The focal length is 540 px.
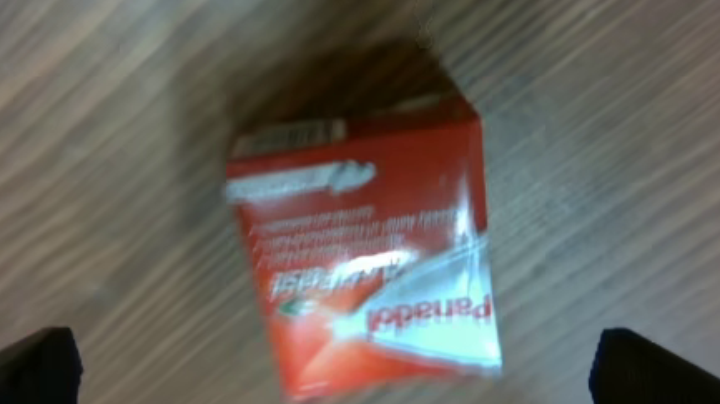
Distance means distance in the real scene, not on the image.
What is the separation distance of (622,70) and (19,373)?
0.556 ft

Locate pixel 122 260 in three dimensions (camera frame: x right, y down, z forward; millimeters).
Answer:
(-83, 20, 186)

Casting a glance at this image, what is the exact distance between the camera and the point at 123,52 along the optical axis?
153mm

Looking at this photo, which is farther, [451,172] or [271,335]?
[271,335]

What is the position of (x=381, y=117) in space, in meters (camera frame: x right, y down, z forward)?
(0.006, -0.025, 0.157)

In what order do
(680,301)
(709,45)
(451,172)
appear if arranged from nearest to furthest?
(451,172) < (709,45) < (680,301)

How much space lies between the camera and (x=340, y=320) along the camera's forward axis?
16.3 cm

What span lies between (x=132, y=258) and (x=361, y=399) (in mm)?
106

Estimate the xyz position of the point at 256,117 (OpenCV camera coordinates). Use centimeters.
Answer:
(-3.2, -2.6, 16.5)

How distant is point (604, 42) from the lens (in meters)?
0.161

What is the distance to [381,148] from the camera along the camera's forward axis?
13.9 centimetres

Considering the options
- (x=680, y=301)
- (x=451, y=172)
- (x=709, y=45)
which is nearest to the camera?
(x=451, y=172)

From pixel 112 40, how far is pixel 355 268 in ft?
0.318

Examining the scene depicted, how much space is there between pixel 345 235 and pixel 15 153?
0.361 feet

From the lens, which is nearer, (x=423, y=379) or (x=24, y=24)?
(x=24, y=24)

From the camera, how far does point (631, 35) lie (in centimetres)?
16.0

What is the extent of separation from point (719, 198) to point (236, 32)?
0.168m

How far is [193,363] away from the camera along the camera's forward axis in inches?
8.26

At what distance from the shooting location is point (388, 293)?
0.159 m

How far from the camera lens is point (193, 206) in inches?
7.01

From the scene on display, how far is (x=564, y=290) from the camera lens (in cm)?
20.3

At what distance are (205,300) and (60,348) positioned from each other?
0.350 ft

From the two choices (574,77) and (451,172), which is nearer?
(451,172)
